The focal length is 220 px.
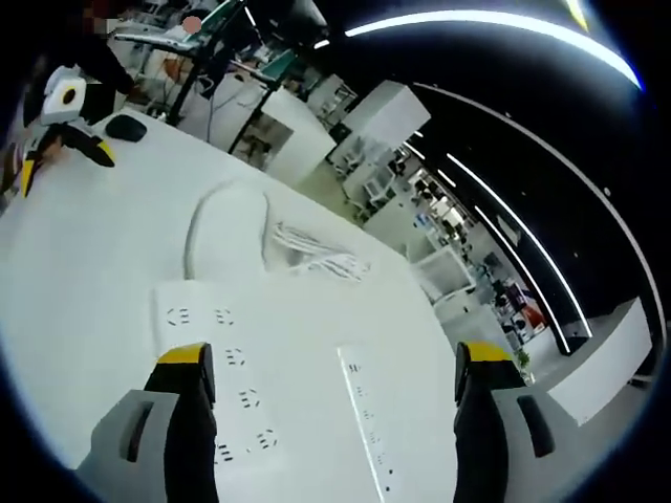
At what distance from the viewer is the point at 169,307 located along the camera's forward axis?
0.571ft

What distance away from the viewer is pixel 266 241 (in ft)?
1.275

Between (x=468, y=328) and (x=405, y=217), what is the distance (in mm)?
2009

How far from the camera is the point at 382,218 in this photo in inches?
116.16

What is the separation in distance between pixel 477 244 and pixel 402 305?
4.839 metres

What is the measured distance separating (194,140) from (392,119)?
186.31 inches

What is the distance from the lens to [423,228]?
8.023 feet

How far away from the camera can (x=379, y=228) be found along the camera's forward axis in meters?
2.924

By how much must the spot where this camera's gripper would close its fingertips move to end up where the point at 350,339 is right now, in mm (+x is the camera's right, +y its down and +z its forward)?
(18, 104, 249)

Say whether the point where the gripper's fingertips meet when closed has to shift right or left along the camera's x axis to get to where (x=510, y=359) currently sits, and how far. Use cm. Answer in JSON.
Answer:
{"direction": "right", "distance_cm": 7.5}

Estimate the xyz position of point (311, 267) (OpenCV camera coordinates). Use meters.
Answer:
(-0.044, 0.034, 0.434)

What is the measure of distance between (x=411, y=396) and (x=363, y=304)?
0.238 metres

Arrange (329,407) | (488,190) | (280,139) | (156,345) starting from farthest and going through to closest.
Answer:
(488,190) → (280,139) → (329,407) → (156,345)

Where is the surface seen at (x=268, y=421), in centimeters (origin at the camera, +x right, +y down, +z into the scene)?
(-6.4, 16.8, 16.3)

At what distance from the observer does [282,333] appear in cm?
28.7

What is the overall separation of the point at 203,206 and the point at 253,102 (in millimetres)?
1608

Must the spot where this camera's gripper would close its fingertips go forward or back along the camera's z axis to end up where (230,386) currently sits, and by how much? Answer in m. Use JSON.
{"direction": "forward", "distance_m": 0.036}

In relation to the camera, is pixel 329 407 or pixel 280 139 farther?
pixel 280 139

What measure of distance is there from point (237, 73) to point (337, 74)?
4.335m

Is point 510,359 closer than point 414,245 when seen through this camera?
Yes

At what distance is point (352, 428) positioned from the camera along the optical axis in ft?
0.792

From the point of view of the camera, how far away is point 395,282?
2.343ft

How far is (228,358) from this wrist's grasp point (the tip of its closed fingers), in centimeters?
14.2

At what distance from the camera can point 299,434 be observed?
192 mm

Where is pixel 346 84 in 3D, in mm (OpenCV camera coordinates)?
(309, -4198, 4439)

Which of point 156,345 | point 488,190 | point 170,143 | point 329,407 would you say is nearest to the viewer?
point 156,345

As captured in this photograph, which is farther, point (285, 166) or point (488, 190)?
point (488, 190)
